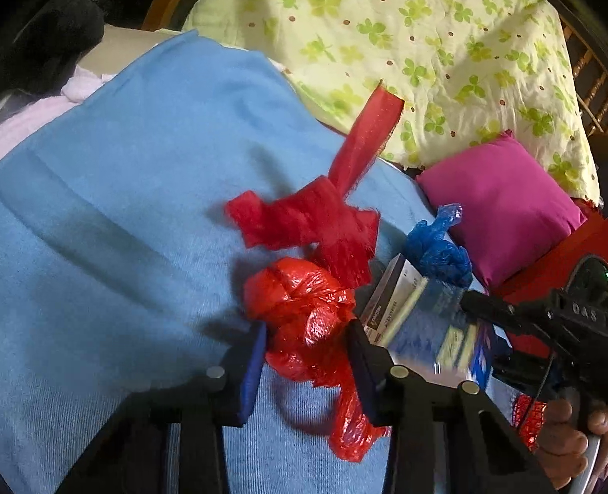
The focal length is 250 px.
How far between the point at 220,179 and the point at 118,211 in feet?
0.31

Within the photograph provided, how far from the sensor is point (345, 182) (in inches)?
6.69

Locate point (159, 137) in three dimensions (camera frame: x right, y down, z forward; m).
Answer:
(-0.140, -0.108, 0.189)

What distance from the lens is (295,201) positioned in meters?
0.14

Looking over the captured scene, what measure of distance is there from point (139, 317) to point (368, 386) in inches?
4.45

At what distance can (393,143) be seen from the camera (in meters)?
0.66

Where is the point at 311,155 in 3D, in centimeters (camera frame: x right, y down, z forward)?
(1.0, -12.9, 32.6)

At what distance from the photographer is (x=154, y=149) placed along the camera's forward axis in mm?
177

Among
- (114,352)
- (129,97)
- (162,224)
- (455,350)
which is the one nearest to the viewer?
(114,352)

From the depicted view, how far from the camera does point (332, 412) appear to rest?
0.12 m

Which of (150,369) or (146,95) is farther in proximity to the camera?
(146,95)

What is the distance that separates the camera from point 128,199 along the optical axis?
13.7cm

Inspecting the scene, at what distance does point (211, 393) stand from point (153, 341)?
59mm

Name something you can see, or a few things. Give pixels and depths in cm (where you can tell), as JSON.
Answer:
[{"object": "clover-print quilt", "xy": [424, 56]}, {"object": "light blue blanket", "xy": [124, 249], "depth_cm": 11.8}, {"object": "crumpled red plastic bag", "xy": [300, 309], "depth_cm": 11.1}, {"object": "red ribbon", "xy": [325, 212], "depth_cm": 14.0}]

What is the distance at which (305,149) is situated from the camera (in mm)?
328

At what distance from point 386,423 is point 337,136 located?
49.6 cm

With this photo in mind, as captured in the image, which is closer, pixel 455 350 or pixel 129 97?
pixel 455 350

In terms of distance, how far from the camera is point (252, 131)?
0.925 ft
